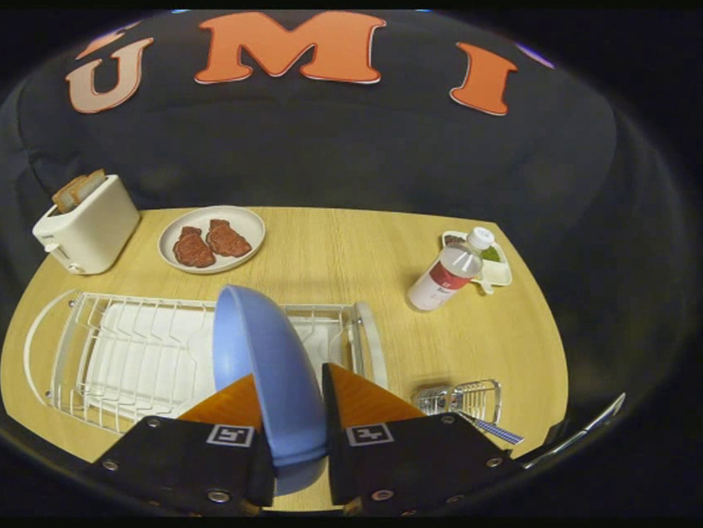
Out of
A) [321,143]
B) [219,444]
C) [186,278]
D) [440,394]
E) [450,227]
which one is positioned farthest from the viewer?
[450,227]

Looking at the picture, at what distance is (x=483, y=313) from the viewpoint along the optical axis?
1.436 ft

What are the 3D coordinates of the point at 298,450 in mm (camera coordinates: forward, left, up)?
(77, 15, -80)

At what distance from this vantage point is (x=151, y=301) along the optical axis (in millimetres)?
278

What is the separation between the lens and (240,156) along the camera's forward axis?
18.27 inches

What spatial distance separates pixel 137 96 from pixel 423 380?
750mm

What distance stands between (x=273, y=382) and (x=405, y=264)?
15.86 inches

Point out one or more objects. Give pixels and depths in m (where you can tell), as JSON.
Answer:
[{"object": "small wire basket", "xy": [459, 399]}, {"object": "white toaster", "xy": [88, 226], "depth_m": 0.268}, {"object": "blue plate", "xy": [268, 371], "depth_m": 0.096}, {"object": "spoon", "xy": [495, 430]}, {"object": "pale round dish", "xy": [249, 227], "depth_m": 0.445}, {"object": "small white tray", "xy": [493, 268], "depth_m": 0.490}]

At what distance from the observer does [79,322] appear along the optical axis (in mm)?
254

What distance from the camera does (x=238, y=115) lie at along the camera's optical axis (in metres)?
0.391

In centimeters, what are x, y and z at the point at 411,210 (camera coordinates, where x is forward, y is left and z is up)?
(61.3, -14.5, 14.2)

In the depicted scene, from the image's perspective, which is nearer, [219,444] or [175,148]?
[219,444]

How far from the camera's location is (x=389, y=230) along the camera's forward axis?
1.712 ft

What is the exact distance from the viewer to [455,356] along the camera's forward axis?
381mm

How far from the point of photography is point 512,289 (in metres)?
0.487

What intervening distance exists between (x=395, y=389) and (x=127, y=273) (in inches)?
18.74

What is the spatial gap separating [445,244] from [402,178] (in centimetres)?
18.0

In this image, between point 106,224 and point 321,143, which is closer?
point 106,224
